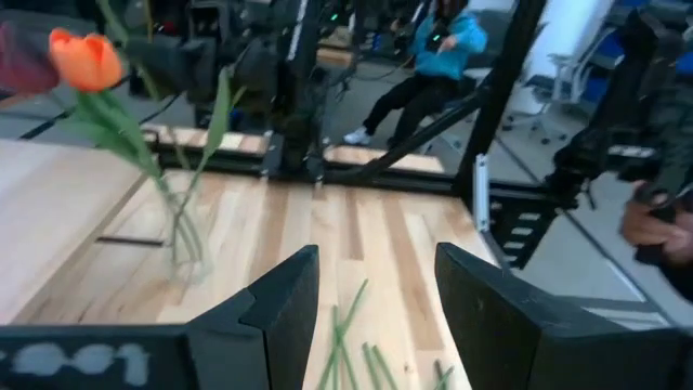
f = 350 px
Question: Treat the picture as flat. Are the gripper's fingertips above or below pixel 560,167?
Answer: below

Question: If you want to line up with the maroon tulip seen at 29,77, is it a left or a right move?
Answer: left

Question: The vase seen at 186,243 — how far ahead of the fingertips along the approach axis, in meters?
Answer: 0.33

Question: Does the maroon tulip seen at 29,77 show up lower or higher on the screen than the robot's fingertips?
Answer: higher

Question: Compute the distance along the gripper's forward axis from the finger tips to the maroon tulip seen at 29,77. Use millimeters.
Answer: 158

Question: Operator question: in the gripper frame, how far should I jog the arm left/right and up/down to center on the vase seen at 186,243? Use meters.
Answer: 0.23 left, 0.16 down

